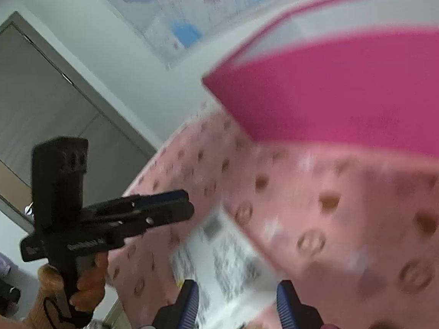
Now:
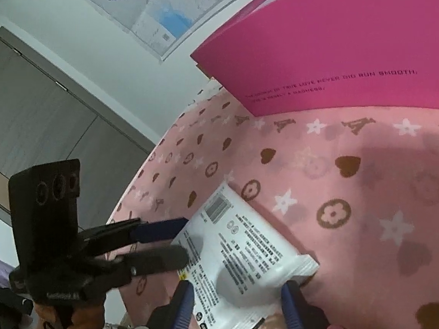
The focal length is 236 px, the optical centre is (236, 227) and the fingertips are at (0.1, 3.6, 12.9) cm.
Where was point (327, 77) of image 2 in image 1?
[323, 117]
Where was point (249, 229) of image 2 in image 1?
[238, 249]
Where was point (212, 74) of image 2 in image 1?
[220, 99]
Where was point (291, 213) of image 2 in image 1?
[276, 238]
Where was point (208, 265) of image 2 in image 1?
[202, 276]
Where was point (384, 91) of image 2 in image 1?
[370, 137]
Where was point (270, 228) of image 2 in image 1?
[257, 249]
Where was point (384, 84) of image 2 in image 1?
[373, 128]
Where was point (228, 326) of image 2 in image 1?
[216, 327]
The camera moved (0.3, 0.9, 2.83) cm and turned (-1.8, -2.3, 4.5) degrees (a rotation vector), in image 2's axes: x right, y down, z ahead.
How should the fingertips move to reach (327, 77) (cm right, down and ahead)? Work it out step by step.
In image 1: (323, 117)
Lens distortion: too large to triangulate
Depth ≈ 13.6 cm
Right of the camera ≈ 6.6 cm
Down from the camera ≈ -10.9 cm
Offset = (right, down, depth) - fingertips = (6.6, -10.9, 13.6) - (0.1, 3.6, 12.9) = (6.5, -14.5, 0.7) cm
Between the fingers? no
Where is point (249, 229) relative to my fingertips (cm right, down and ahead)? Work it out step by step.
In image 1: (238, 249)
Lens distortion: small
Corrected for the turn = (238, 249) rotated by (1.8, 2.3, -4.5) degrees = (249, 241)
Disparity in y = 241 - 229 = 12 px
Pixels from centre = 241 - 227 = 14 px
Depth = (focal length × move down - pixels from centre × move ahead) / disparity = (236 × 0.9 - 14 × 2.83) / 12 = (212.4 - 39.62) / 12 = 172.78 / 12 = 14.4 cm
Right of the camera = (x - centre x) × depth / focal length = (249 - 236) × 14.4 / 236 = 0.8 cm
Down from the camera = (y - centre y) × depth / focal length = (229 - 227) × 14.4 / 236 = 0.1 cm
Offset = (right, down, depth) - fingertips = (0.8, 0.1, 14.4) - (0.1, 3.6, 12.9) = (0.7, -3.5, 1.5) cm
Between the fingers? no
